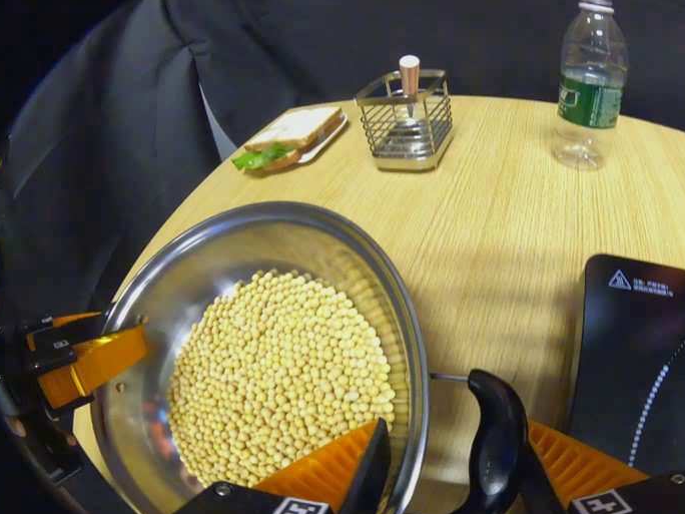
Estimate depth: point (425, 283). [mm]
238
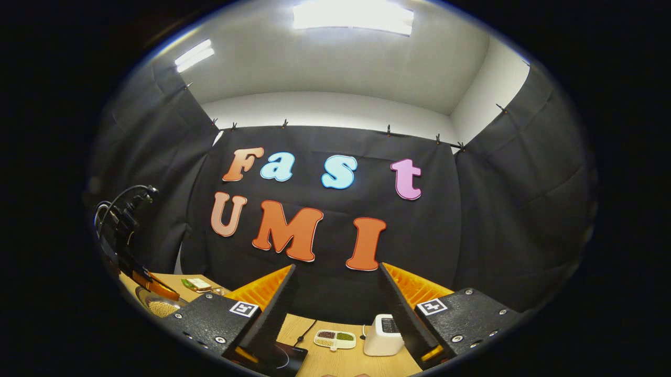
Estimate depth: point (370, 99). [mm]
1670
